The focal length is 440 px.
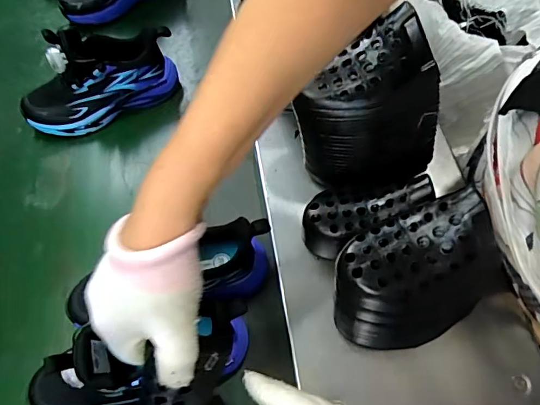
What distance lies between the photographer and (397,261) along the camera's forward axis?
0.35m

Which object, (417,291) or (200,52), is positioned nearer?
(417,291)

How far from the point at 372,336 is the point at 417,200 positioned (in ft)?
0.43

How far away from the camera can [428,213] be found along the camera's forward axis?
357 mm

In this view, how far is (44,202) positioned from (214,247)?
25.0cm

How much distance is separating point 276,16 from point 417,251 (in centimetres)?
21.0

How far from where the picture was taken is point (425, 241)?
0.35 metres

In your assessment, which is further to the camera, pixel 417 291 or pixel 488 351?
pixel 488 351

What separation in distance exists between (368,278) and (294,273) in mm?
150

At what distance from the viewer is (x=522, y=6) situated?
2.829ft

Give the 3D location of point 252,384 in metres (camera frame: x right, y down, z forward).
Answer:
(-0.013, 0.138, 0.330)

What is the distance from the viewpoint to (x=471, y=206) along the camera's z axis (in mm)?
341

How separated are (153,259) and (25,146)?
47.5 centimetres

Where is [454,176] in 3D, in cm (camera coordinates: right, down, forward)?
(21.9, -3.1, 51.6)

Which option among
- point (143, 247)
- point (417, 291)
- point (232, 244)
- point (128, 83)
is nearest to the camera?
point (143, 247)

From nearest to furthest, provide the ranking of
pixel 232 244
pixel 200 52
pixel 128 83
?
pixel 232 244
pixel 128 83
pixel 200 52

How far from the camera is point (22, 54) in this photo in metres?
0.73

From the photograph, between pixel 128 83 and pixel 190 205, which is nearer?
pixel 190 205

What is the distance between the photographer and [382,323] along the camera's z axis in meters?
0.38

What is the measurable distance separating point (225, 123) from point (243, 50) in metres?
0.04

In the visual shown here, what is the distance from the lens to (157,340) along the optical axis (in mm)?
271

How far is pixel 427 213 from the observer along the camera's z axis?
0.36 metres

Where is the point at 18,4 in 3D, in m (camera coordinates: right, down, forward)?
(-0.470, -0.369, 0.813)
